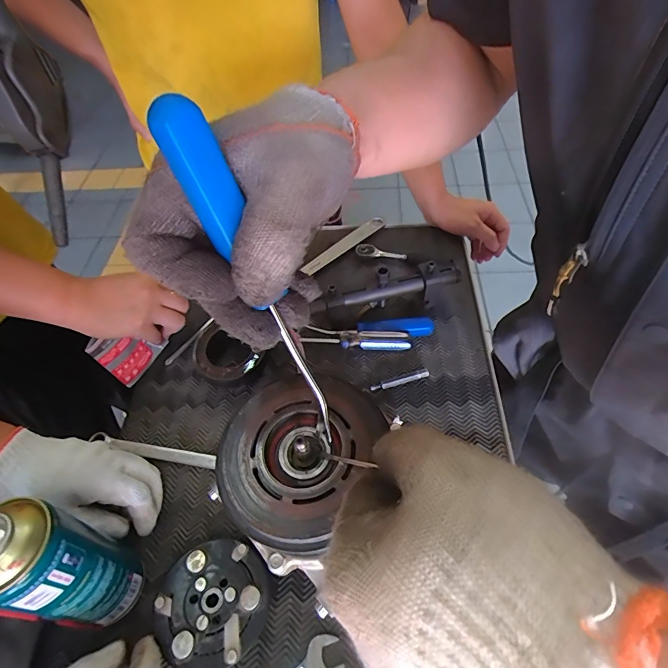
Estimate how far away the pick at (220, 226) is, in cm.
20.8
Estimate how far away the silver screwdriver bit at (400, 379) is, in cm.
49.1
